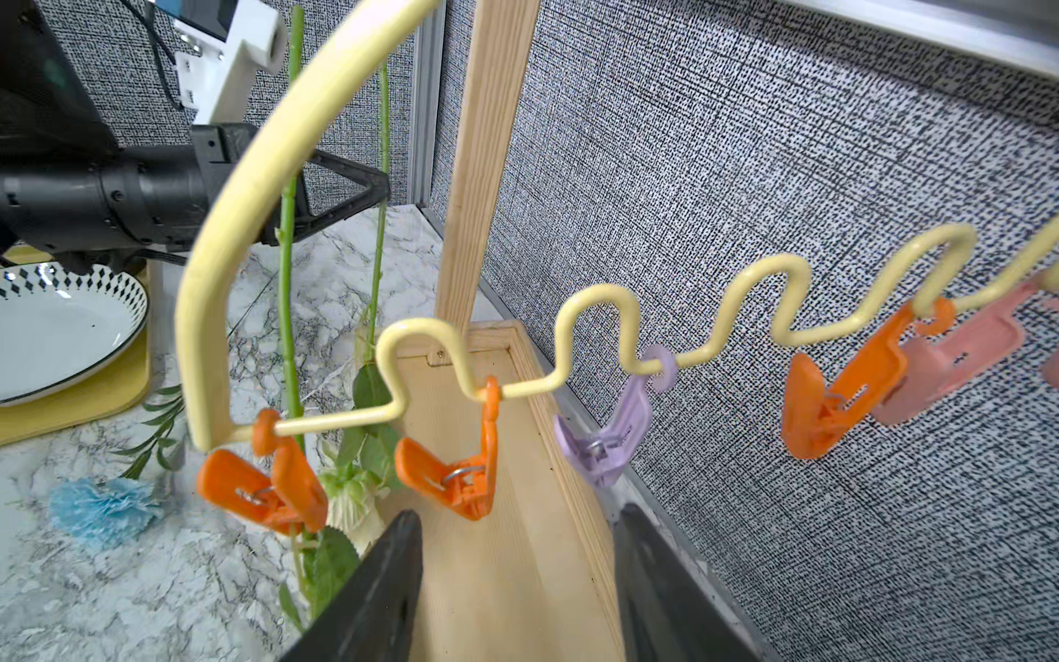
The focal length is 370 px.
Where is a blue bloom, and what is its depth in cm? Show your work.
Position in the image: (105, 513)
Edge pixels: (104, 483), (106, 548)
Apparent size = √((106 − 104)² + (548 − 483)²) = 65 px
True size ≈ 5.5 cm
Depth = focal length × true size ÷ apparent size = 370 × 5.5 ÷ 65 = 31.3 cm
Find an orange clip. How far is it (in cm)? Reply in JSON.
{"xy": [284, 502], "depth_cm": 12.9}
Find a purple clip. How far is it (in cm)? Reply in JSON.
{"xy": [630, 419], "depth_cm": 12.8}
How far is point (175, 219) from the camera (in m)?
0.219
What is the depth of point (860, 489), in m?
0.302
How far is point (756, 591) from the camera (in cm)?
39.6
